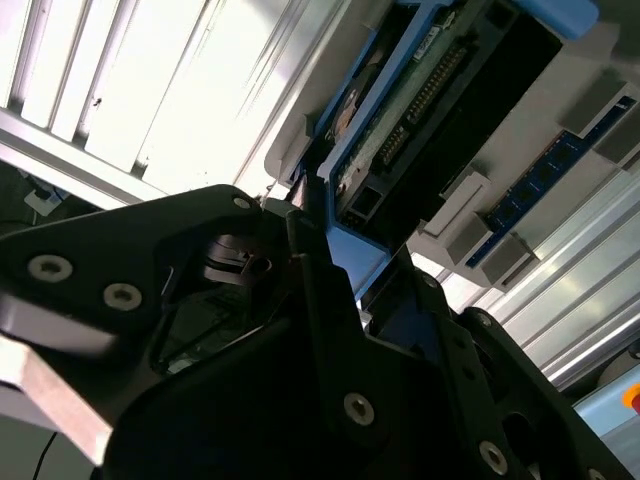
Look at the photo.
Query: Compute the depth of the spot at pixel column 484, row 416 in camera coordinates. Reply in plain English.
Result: The spot at pixel column 484, row 416 sits 75 mm from the camera.
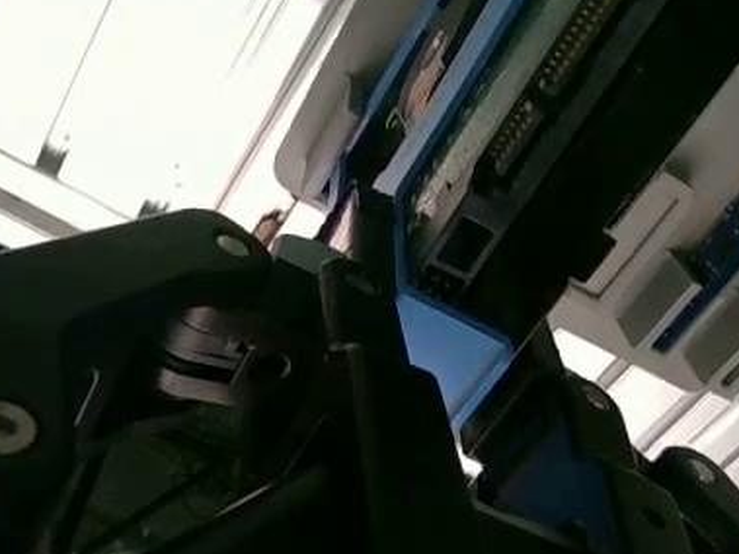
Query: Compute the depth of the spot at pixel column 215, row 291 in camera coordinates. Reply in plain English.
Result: The spot at pixel column 215, row 291 sits 104 mm from the camera.
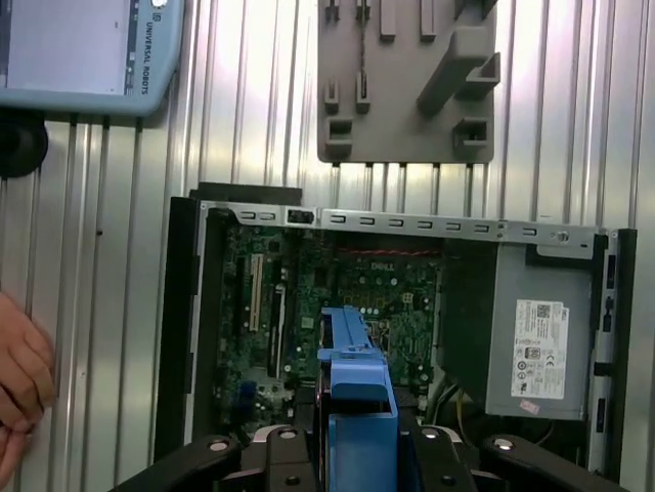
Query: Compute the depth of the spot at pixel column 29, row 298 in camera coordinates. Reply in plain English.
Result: The spot at pixel column 29, row 298 sits 491 mm from the camera.
